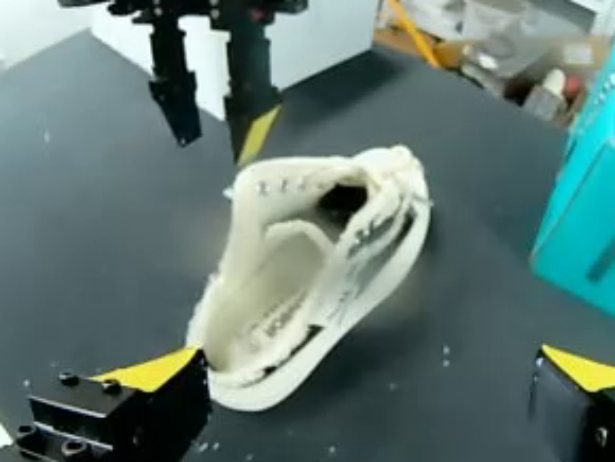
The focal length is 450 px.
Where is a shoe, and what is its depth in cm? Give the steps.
Location: (310, 221)
Endpoints: (226, 248), (382, 298)
Size in pixels = √((382 - 226)² + (298 - 248)²) = 164 px
Actual size ≈ 11.4 cm
Distance = focal length · actual size / size in pixels = 450 · 11.4 / 164 = 31.3 cm
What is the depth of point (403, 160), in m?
0.366
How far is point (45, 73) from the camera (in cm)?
51.0
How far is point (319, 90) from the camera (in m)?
0.561
